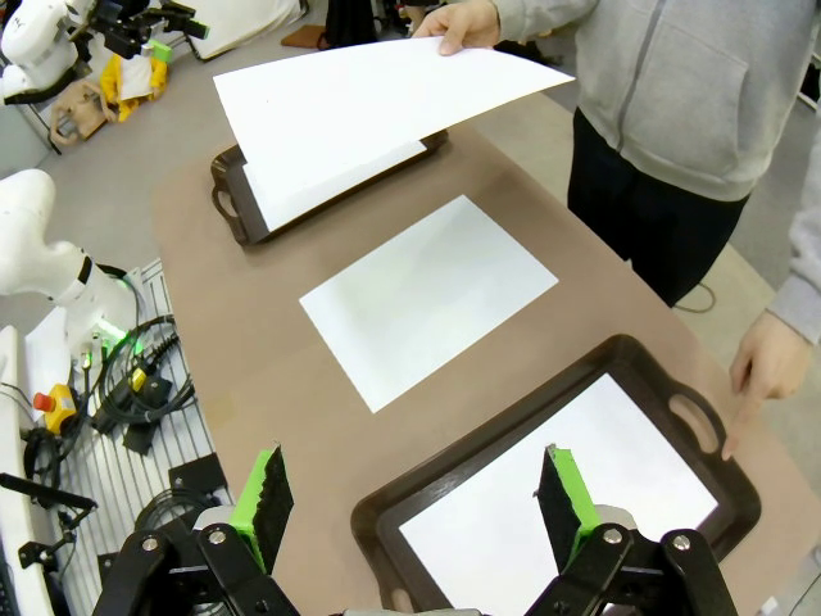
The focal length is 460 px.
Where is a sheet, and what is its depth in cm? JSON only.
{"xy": [440, 285], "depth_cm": 62.2}
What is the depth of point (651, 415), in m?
0.484
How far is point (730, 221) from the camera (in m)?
0.649
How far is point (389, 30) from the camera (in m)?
2.743
